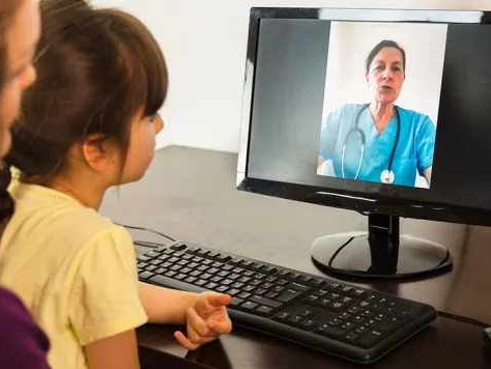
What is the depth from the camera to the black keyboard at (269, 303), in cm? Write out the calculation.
Edge pixels: (137, 258), (419, 332)
True size across the view ≈ 36.4 cm
Size in the image = √((419 - 137)² + (332 - 258)²) = 292 px
Focal length ≈ 810 px
Distance from the camera = focal length × true size / size in the image = 810 × 36.4 / 292 = 101.0 cm
